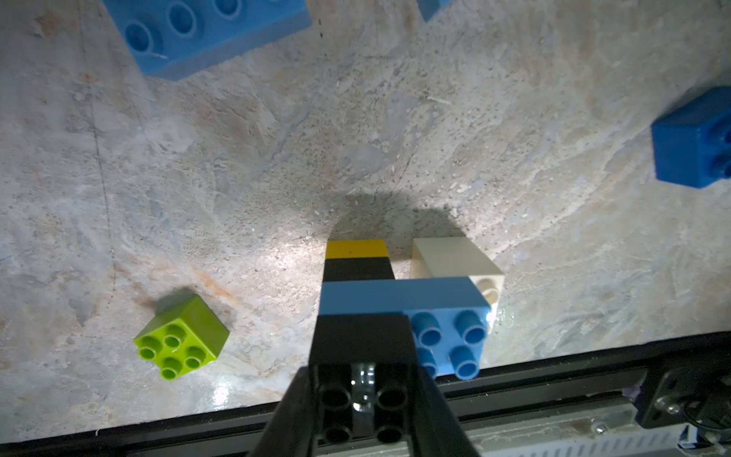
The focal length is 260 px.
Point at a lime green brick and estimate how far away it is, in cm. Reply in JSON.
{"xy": [184, 337], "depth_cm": 13.7}
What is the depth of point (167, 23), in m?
0.084
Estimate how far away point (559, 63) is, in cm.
11.5
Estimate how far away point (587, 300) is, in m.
0.170
